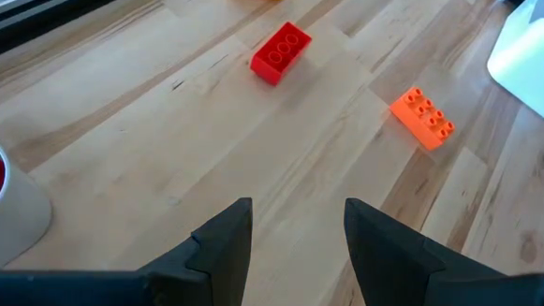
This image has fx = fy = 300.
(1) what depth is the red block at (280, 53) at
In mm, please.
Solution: It's roughly 295 mm from the lens.
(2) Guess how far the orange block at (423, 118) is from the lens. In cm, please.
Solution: It's roughly 31.4 cm from the lens.
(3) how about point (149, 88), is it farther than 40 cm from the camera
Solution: No
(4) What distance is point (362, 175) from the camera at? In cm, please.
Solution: The depth is 28.9 cm.
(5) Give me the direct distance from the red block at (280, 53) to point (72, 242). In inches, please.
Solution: 9.1 in or so.
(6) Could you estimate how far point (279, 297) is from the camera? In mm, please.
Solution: Around 226 mm.
